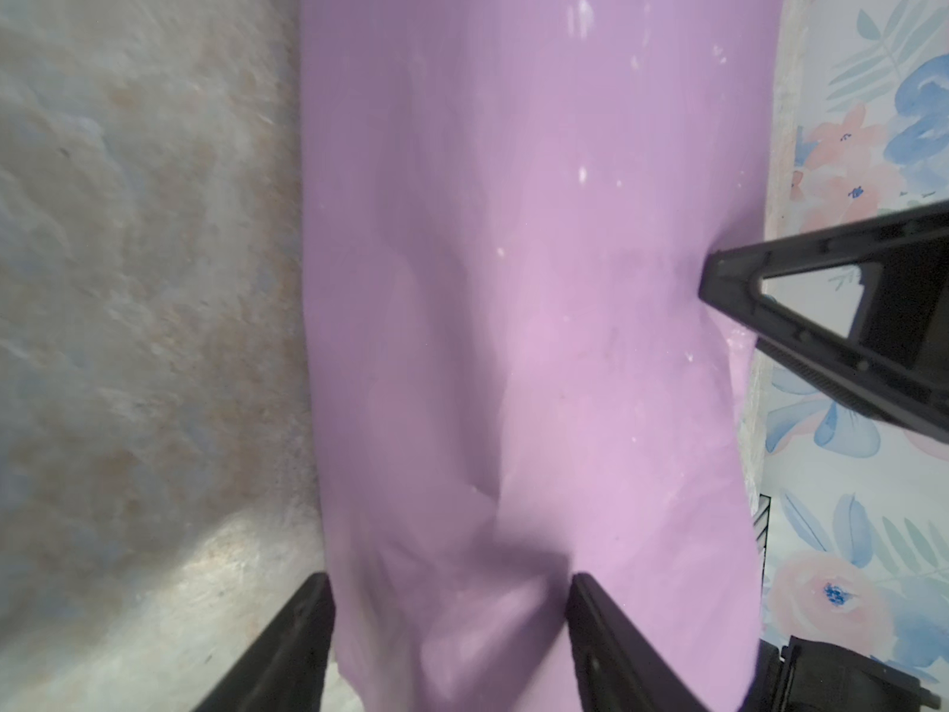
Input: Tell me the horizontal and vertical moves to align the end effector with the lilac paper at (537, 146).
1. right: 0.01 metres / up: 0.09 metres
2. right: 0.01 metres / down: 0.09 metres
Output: 1. right: 0.01 metres / up: 0.09 metres
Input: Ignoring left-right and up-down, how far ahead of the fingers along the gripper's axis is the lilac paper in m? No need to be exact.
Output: 0.01 metres
